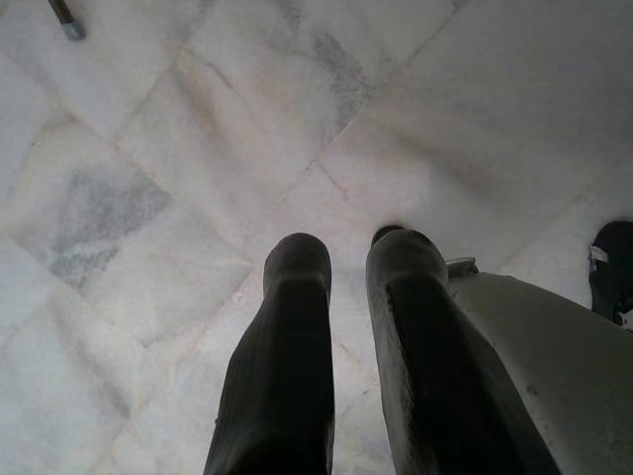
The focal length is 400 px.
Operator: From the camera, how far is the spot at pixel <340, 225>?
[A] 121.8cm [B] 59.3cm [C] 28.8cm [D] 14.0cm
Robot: B
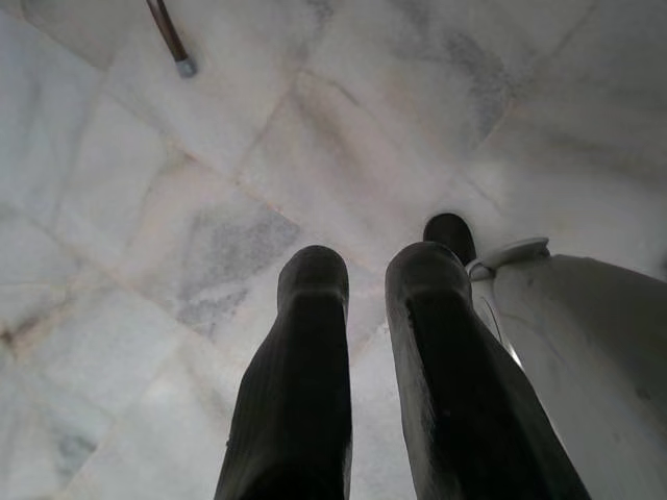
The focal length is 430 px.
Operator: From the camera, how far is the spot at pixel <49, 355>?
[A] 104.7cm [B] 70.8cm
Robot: B
